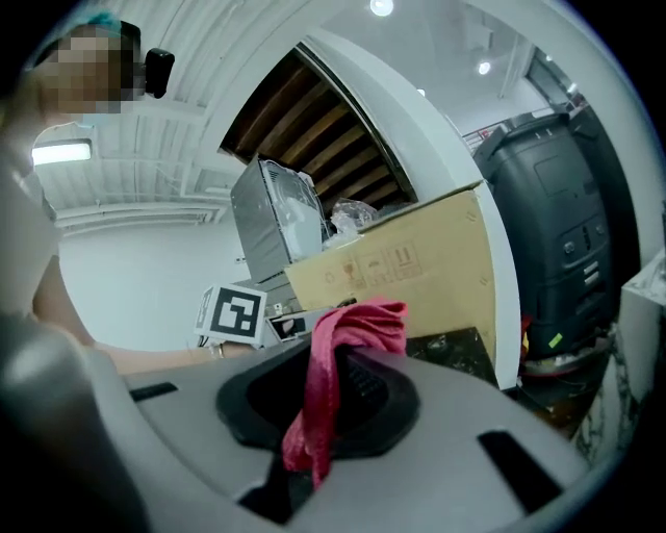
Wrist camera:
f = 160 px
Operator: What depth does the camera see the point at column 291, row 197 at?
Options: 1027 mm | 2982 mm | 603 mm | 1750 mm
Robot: 1027 mm
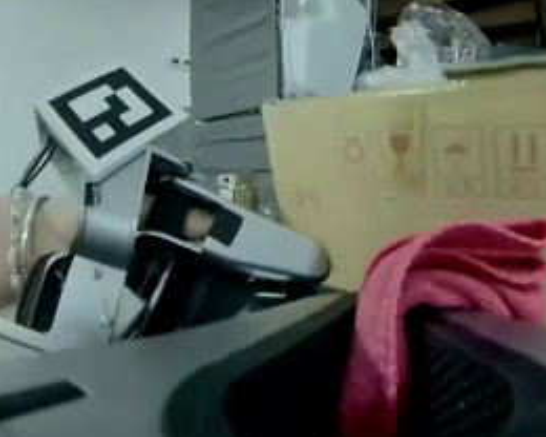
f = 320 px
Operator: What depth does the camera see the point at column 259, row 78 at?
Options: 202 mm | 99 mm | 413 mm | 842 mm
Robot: 842 mm
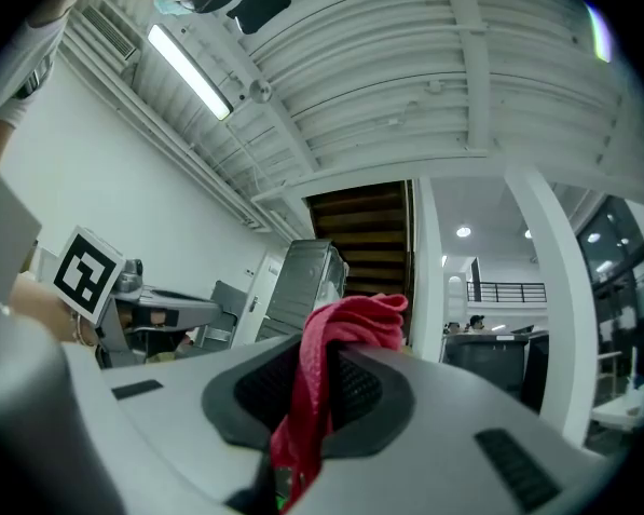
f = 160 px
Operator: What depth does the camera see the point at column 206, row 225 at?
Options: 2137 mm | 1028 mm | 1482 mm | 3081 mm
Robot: 2137 mm
